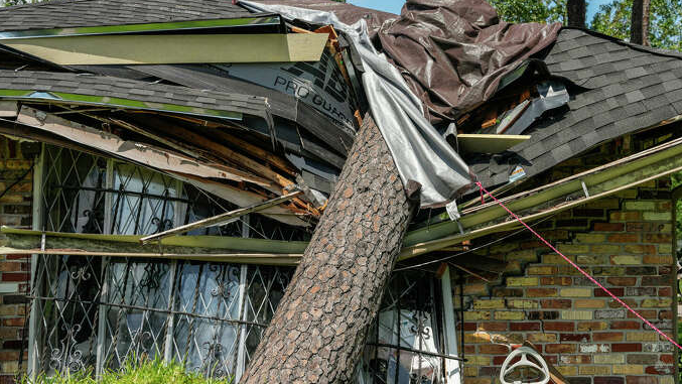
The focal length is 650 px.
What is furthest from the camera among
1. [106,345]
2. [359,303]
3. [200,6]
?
[200,6]

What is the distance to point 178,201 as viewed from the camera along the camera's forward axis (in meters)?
4.48

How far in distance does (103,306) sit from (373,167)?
1.98m

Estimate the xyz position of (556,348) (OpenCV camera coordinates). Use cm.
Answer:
(165, 120, 493)

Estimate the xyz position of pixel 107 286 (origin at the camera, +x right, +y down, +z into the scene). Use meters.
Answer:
(-1.51, 0.61, 4.40)

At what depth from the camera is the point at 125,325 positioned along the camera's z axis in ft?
14.4

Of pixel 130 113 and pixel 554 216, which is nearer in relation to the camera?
pixel 130 113

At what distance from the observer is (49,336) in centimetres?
443

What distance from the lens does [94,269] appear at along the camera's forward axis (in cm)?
443

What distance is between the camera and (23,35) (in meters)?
4.54

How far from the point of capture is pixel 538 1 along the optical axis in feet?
76.5

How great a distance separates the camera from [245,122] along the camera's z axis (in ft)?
13.5

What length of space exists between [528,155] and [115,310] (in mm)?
2917

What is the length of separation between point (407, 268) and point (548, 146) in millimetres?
1286

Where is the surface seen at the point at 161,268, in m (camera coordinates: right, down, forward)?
(-1.17, 0.50, 4.42)

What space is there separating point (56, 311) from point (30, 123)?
4.20 feet

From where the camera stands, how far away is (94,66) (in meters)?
4.59

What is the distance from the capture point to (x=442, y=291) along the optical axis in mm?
4893

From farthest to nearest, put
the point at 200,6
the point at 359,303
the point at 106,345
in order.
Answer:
1. the point at 200,6
2. the point at 106,345
3. the point at 359,303

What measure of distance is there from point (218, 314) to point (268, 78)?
5.43 feet

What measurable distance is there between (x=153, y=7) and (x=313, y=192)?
261 centimetres

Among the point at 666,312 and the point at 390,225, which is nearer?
the point at 390,225

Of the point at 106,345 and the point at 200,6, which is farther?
the point at 200,6
